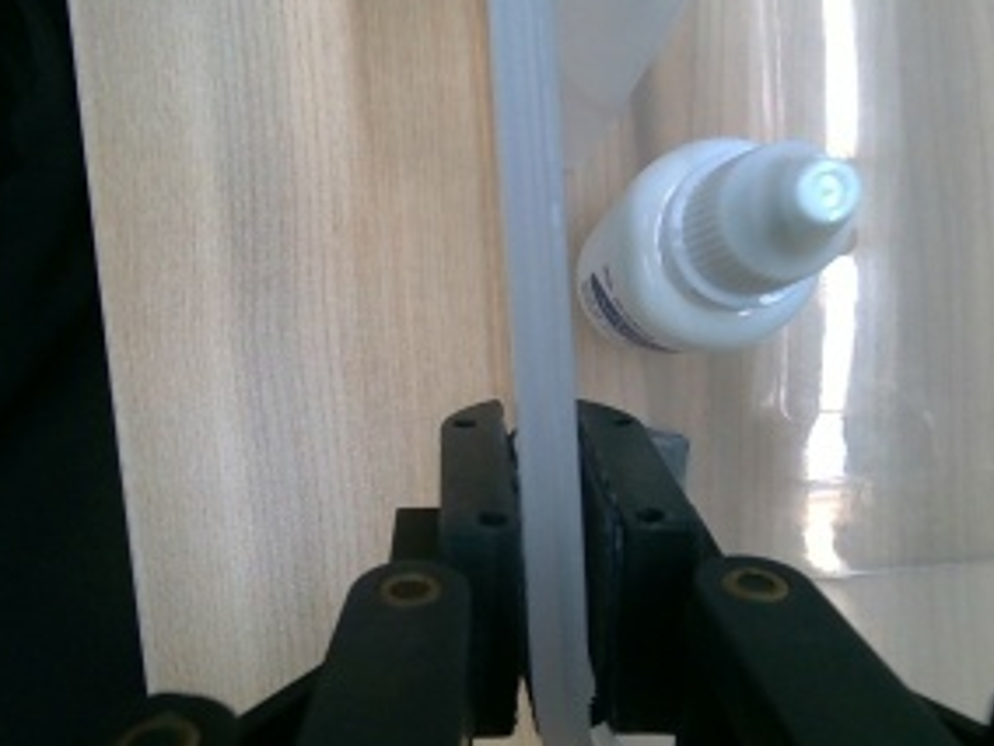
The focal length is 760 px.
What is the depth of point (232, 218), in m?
0.160
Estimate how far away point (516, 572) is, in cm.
7.2
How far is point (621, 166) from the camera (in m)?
0.159
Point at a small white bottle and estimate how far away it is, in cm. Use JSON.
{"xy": [712, 243], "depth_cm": 9.1}
